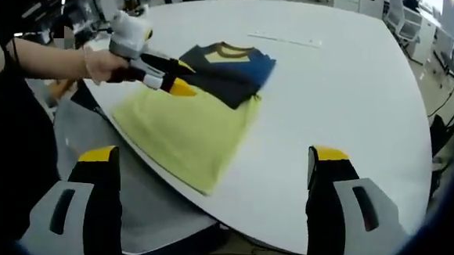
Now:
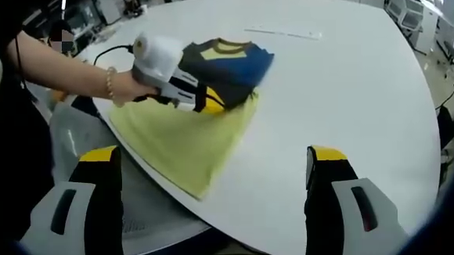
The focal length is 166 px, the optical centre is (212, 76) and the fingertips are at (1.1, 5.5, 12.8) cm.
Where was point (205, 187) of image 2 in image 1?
[212, 183]
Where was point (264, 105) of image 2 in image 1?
[267, 108]
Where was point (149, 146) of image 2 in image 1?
[154, 143]
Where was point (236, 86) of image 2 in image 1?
[240, 89]
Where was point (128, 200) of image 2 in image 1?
[130, 197]
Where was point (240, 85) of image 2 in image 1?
[244, 88]
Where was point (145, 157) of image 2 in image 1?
[150, 153]
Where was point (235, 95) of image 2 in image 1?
[238, 97]
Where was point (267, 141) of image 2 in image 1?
[269, 142]
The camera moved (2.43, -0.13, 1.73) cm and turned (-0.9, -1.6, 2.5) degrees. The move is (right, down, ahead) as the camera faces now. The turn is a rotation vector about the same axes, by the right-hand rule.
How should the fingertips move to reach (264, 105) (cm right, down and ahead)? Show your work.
In image 1: (267, 108)
Lens distortion: small
With the camera's turn undone = (267, 108) rotated by (0.9, 1.6, -2.5) degrees = (273, 103)
Parallax in x = 273 - 264 = 9 px, too small to triangulate
Depth ≈ 32.9 cm
Right of the camera ≈ 10.8 cm
Down from the camera ≈ 5.9 cm
From the fingertips = (right, down, depth) - fingertips = (10.8, 5.9, 32.9) - (1.1, 5.5, 12.8) = (9.7, 0.4, 20.1) cm
Would the fingertips close on that exact spot? no
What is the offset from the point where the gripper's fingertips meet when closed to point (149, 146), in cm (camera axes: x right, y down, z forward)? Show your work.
In image 1: (154, 143)
Lens distortion: too large to triangulate
Depth ≈ 31.6 cm
Right of the camera ≈ -13.7 cm
Down from the camera ≈ 15.1 cm
From the fingertips = (right, down, depth) - fingertips = (-13.7, 15.1, 31.6) - (1.1, 5.5, 12.8) = (-14.8, 9.6, 18.8) cm
Would the fingertips close on that exact spot? no
